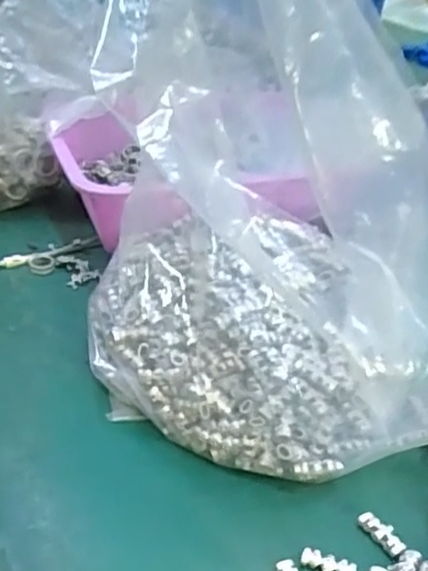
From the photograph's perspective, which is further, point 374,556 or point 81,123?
point 81,123

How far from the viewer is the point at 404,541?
367 millimetres

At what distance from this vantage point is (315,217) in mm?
613

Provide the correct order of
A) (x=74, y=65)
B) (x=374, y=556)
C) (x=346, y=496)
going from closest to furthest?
(x=374, y=556), (x=346, y=496), (x=74, y=65)

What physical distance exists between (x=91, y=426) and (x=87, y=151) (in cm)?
35.0

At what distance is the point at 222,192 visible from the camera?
552 mm

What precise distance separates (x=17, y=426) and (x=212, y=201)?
9.92 inches

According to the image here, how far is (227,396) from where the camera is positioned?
1.338 ft

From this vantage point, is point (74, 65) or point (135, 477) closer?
point (135, 477)

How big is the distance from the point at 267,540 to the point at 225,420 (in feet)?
0.254

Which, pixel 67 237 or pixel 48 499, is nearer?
pixel 48 499

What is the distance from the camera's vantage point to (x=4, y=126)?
25.48 inches

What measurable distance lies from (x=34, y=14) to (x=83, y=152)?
0.125 metres

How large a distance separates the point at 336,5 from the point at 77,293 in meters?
0.277

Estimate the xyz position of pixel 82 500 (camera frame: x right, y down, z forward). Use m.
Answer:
(-0.079, 0.128, 0.361)

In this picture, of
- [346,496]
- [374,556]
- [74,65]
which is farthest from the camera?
[74,65]

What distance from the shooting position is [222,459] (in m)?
0.395

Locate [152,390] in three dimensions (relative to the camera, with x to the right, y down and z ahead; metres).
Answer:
(-0.040, 0.068, 0.408)

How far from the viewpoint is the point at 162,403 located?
40.6cm

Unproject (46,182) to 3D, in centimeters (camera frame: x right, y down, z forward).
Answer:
(-16.9, -9.8, 65.7)

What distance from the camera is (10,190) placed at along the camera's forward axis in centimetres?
64.5

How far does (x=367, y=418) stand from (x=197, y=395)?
0.108 m

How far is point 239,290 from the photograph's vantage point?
450mm
